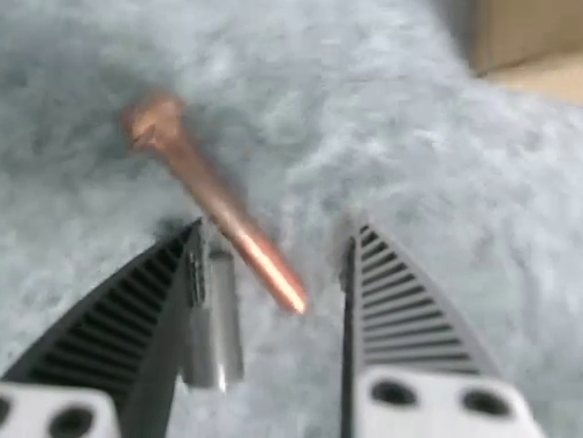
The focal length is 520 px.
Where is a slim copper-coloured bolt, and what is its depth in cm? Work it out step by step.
Position in the image: (153, 126)
Opposite edges: (142, 102), (268, 290)
Size in pixels = sqrt((268 - 142)**2 + (290 - 102)**2) = 226 px
Actual size ~ 6.7 cm
Depth = focal length * actual size / size in pixels = 520 * 6.7 / 226 = 15.4 cm
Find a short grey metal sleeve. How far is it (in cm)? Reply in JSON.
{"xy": [212, 357], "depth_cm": 14.3}
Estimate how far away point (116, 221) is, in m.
0.151
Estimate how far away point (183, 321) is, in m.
0.118
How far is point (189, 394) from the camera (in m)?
0.153
